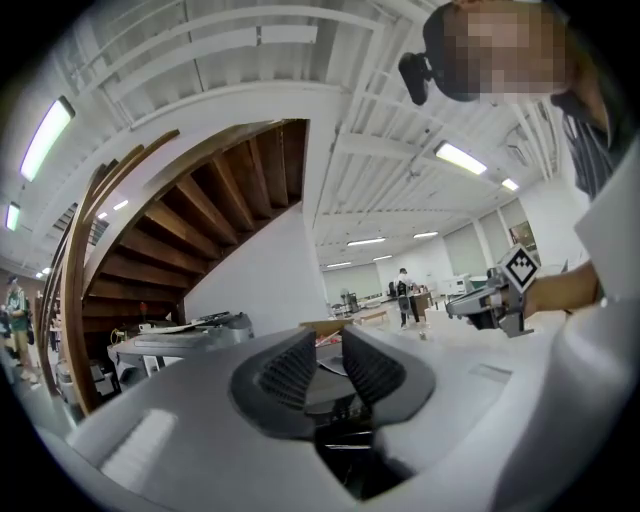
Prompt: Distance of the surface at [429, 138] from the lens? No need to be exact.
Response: Around 1.19 meters.

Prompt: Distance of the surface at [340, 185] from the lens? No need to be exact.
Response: Around 2.05 meters.

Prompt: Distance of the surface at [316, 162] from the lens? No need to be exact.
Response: Around 1.30 meters.

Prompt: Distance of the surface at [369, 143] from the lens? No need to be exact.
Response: Around 1.23 meters.

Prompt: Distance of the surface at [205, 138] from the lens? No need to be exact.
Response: Around 0.72 meters.

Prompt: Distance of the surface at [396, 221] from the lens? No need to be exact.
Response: Around 3.52 meters.

